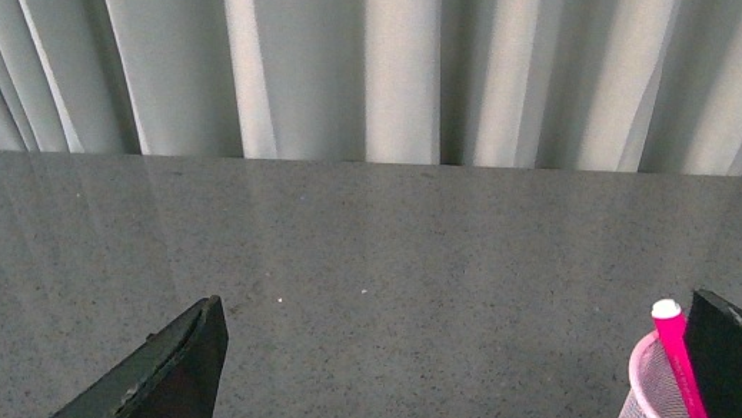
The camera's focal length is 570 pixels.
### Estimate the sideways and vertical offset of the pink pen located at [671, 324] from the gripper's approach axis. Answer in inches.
right 4.8; down 4.7

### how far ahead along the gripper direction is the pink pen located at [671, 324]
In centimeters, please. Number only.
12.6

